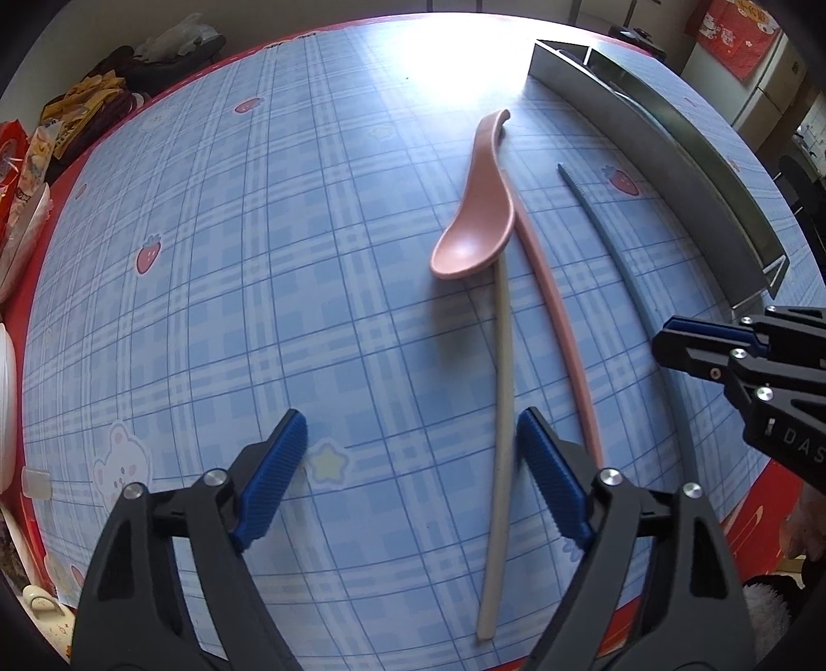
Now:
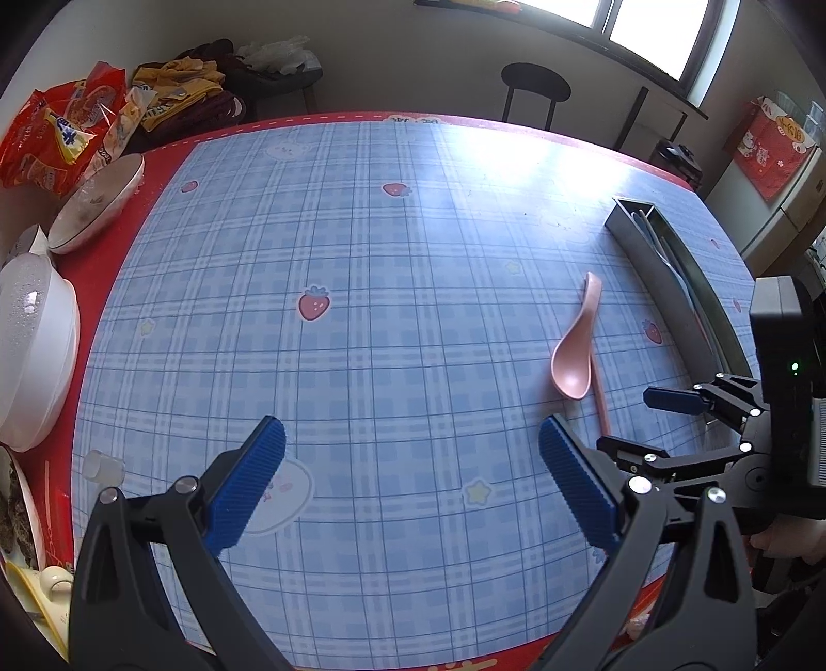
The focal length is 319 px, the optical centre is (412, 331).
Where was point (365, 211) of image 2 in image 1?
[211, 139]
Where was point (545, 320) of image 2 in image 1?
[430, 182]
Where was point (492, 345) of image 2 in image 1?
[339, 232]
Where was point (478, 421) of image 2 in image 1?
[318, 348]
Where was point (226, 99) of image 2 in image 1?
[124, 98]
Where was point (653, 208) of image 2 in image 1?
[592, 49]
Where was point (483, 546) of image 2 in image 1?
[352, 548]
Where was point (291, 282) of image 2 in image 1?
[134, 240]
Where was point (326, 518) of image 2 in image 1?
hidden
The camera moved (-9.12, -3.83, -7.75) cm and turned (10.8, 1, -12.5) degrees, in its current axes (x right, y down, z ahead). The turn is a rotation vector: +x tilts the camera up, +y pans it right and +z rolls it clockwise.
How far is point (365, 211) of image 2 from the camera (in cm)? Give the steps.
In image 1: (211, 139)
Lens distortion: too large to triangulate
Depth ≈ 29.4 cm
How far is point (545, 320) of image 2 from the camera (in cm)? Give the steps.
In image 1: (430, 182)
Lens distortion: too large to triangulate
Depth ≈ 25.3 cm
